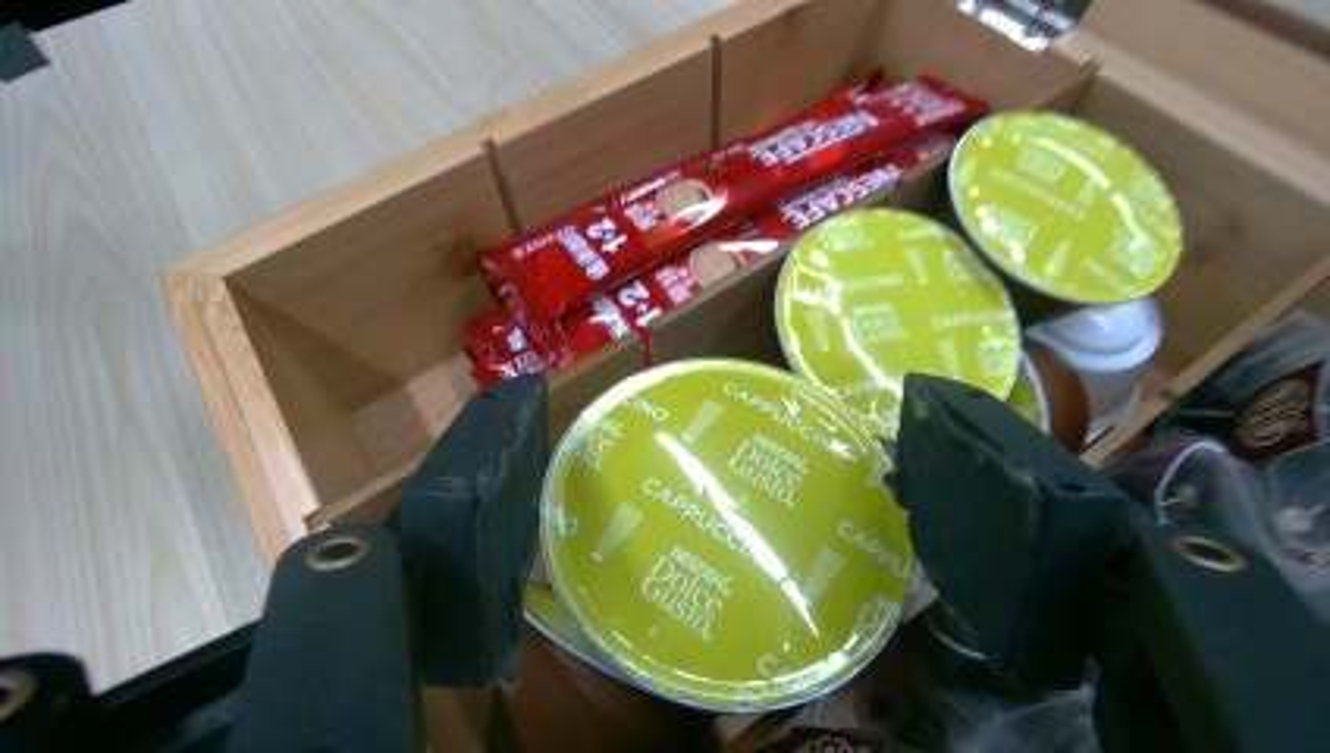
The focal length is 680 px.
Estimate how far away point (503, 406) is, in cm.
8.7
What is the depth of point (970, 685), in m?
0.133
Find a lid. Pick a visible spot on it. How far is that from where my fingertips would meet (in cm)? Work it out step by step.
Where the fingertips would meet: at (717, 415), depth: about 11.2 cm
Lid: at (726, 541), depth: about 8.3 cm
Forward = object depth - fingertip depth = 8.3 - 11.2 = -2.9 cm
Right of the fingertips: about -0.1 cm
Down from the fingertips: about 1.4 cm
Straight-line distance = sqrt(forward^2 + right^2 + down^2) = sqrt((-2.9)^2 + (-0.1)^2 + 1.4^2) = 3.2 cm
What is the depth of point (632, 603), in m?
0.080
